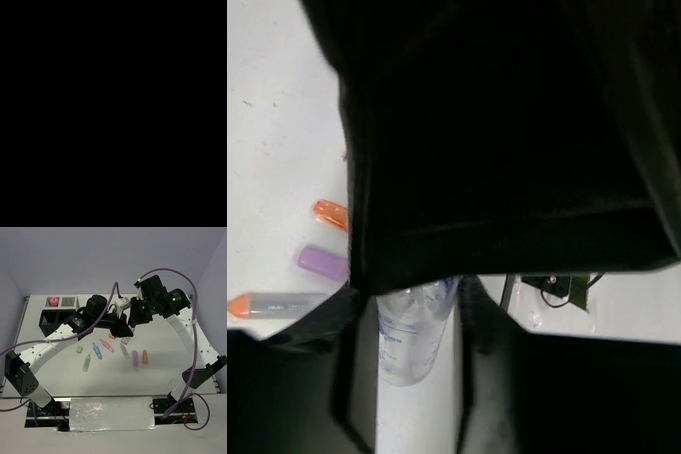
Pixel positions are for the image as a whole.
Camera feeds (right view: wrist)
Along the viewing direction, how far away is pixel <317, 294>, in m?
approximately 0.385 meters
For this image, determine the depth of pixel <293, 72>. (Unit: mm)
approximately 442 millimeters
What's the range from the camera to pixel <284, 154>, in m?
approximately 0.411 meters
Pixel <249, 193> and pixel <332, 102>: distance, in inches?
approximately 6.0 inches
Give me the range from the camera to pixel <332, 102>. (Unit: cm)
approximately 45.3 centimeters
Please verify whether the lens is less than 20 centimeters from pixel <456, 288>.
yes
